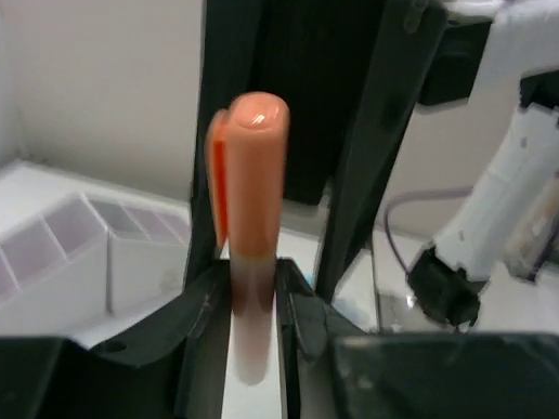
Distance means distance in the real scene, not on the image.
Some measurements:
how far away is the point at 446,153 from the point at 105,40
25.3 in

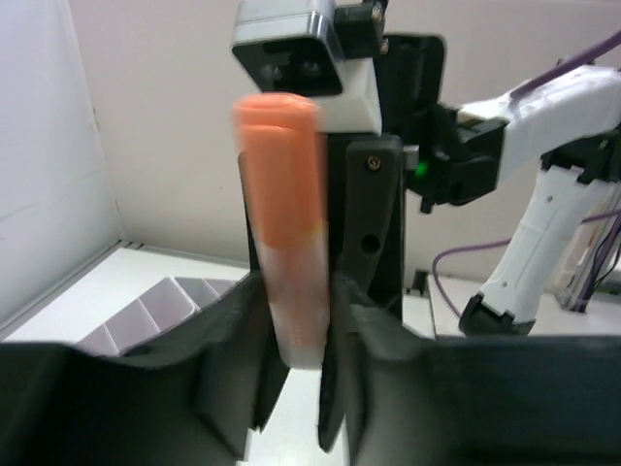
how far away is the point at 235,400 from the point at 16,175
30.2 in

